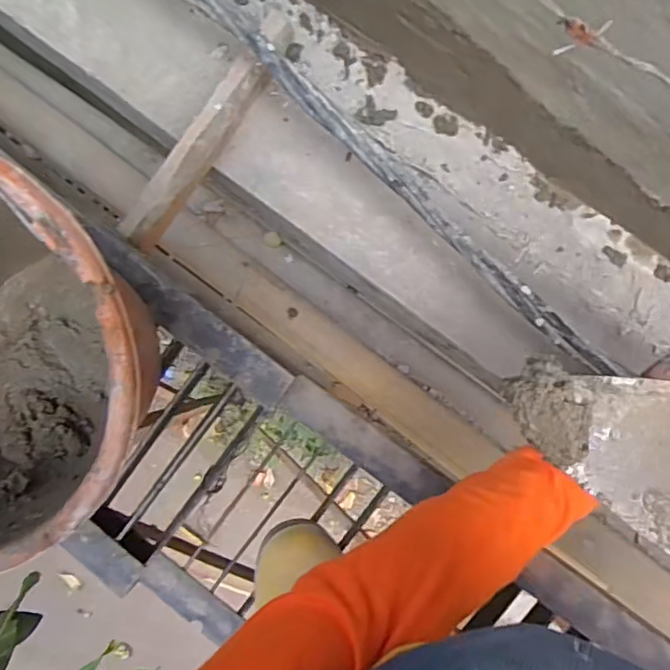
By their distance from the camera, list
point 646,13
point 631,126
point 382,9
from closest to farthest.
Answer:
point 646,13, point 631,126, point 382,9

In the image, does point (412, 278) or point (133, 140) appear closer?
point (412, 278)

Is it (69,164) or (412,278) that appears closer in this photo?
(412,278)

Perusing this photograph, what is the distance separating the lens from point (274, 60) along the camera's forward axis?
20.57 inches

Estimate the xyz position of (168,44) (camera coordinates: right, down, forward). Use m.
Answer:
(-0.199, -0.340, 0.673)

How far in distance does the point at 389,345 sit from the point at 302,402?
0.36m

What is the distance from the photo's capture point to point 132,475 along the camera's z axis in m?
0.59

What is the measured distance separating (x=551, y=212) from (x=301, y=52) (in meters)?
0.32

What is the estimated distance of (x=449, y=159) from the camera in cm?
65.4

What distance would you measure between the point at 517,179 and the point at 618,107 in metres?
0.16

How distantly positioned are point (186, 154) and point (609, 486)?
19.92 inches

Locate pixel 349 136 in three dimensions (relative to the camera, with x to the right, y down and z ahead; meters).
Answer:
(0.009, -0.175, 0.522)

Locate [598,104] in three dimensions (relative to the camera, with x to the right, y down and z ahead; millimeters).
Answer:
(210, -185, 501)

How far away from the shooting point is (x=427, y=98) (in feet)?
2.12

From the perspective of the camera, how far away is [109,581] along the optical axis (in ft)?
1.64

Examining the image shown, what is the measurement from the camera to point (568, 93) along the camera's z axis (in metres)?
0.51

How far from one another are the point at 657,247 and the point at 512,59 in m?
0.26

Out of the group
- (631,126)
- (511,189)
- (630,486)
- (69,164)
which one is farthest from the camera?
(69,164)

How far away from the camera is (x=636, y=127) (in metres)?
0.49

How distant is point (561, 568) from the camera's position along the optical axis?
21.11 inches

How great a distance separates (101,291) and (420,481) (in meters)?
0.34

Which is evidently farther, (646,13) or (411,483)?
(411,483)

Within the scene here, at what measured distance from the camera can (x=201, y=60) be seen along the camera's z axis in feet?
2.19
